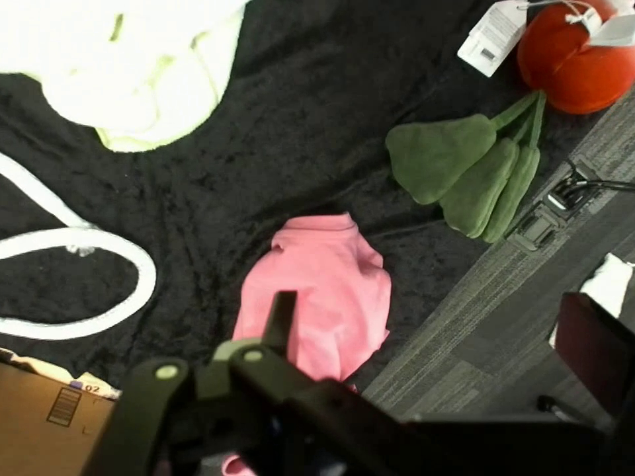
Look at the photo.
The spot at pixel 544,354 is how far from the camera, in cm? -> 169.6
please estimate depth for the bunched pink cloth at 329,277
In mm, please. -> 385
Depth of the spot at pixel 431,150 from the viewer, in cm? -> 37.7
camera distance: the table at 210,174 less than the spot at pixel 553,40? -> No
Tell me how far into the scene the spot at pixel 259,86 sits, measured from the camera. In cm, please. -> 36.1
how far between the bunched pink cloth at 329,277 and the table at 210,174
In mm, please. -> 126
